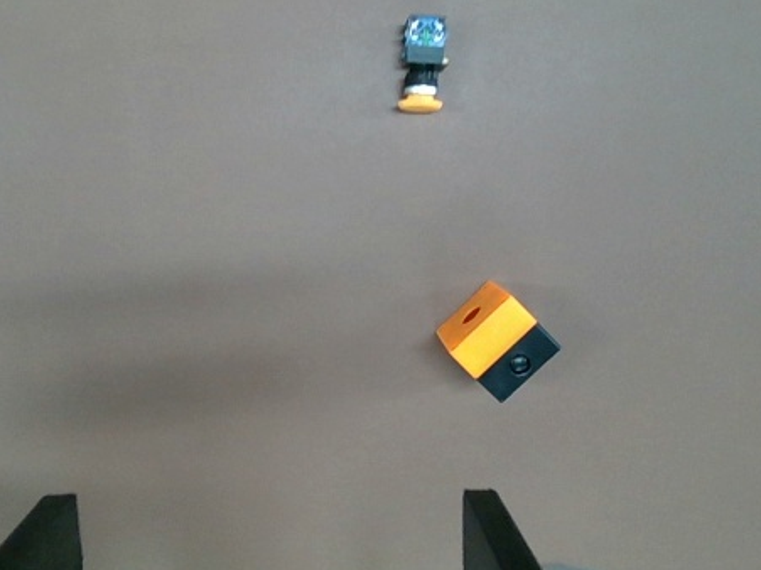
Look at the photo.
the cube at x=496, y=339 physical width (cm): 8.7
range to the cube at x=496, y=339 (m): 0.552
